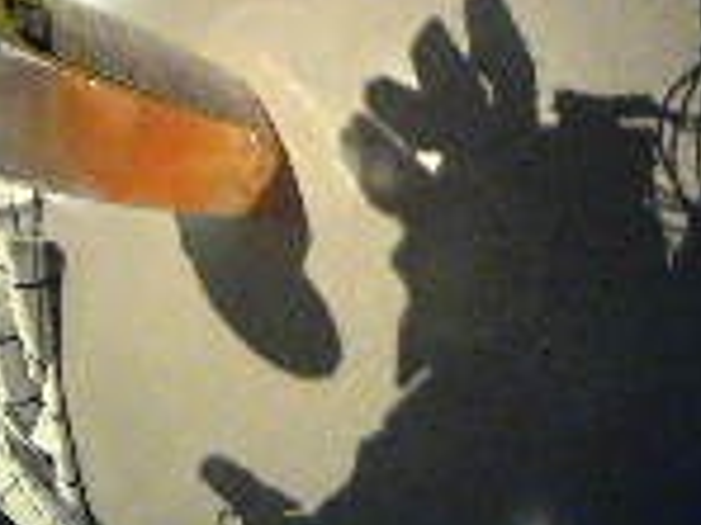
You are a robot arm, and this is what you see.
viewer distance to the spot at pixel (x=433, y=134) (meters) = 0.10
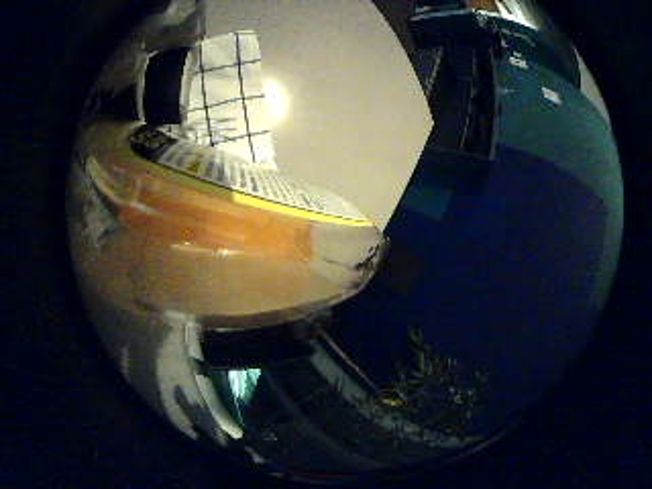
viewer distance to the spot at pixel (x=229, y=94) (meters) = 0.15
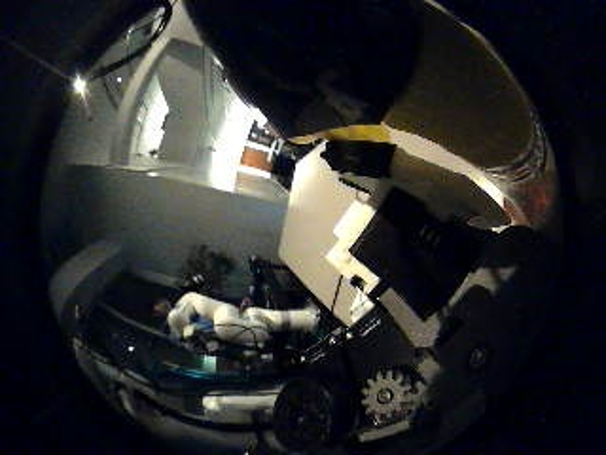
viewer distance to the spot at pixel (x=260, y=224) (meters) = 2.19
